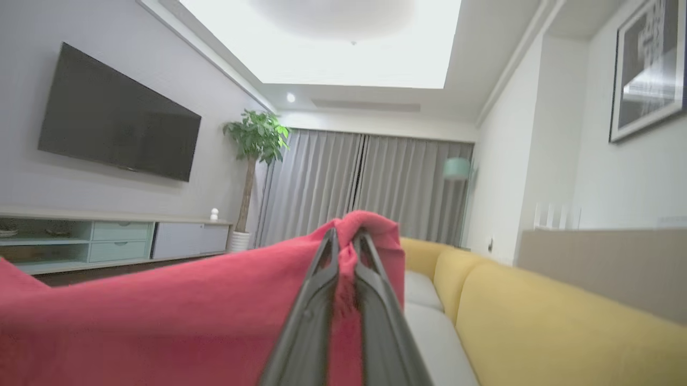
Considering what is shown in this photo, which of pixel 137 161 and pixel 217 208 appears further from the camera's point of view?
pixel 217 208

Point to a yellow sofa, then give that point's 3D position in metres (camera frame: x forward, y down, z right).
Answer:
[536,321], at (0.639, 0.262, 0.475)

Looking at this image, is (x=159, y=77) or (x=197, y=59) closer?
(x=159, y=77)

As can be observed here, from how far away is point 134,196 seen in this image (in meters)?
2.27

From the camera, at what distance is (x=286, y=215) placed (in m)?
4.01

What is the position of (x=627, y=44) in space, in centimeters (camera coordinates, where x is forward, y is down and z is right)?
(117.3, -82.4, 135.9)

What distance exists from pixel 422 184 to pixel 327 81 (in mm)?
1772

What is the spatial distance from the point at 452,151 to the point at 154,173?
3.38 m

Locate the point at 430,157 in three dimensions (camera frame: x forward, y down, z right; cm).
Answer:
(355.9, -78.0, 115.8)

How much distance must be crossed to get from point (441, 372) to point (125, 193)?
2.64 meters

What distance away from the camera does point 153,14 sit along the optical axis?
2.16 metres

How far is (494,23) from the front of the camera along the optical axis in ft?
6.18

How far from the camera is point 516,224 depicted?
1637 millimetres

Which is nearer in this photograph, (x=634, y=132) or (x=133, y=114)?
(x=634, y=132)

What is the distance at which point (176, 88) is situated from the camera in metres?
2.50

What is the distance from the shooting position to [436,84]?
9.054 ft

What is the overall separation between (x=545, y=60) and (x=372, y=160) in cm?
231.9

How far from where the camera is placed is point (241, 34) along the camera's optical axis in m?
2.50
